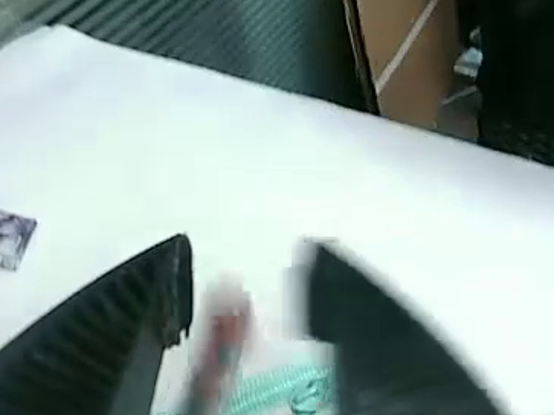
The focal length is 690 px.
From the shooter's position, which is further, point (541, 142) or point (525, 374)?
point (541, 142)

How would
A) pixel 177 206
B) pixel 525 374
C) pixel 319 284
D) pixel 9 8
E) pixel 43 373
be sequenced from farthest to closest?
pixel 9 8 > pixel 177 206 > pixel 525 374 > pixel 319 284 > pixel 43 373

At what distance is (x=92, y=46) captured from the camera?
2.472 ft

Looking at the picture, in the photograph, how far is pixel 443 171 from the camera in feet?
1.869

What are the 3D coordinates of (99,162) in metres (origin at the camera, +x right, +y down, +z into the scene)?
(-0.163, -0.041, 0.623)

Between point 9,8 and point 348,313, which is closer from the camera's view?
point 348,313

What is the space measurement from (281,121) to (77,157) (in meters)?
0.194

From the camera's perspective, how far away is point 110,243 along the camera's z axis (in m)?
0.557

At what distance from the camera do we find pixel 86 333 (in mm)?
103

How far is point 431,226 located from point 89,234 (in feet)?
0.898

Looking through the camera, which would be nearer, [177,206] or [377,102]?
[177,206]

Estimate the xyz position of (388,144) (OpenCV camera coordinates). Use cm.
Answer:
(9.6, -5.5, 59.8)

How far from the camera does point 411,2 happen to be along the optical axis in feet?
4.517

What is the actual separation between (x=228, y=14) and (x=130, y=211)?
0.602 metres

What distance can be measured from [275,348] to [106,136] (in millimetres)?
284

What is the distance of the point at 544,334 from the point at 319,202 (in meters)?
0.188

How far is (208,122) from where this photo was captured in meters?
0.644

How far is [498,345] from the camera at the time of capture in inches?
18.16

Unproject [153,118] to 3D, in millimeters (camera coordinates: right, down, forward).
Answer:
(-120, -87, 658)

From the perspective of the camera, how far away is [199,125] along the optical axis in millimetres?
642

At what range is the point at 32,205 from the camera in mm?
595

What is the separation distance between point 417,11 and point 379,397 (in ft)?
4.633

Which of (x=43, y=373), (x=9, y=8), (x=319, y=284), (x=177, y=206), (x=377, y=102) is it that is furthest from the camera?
(x=377, y=102)
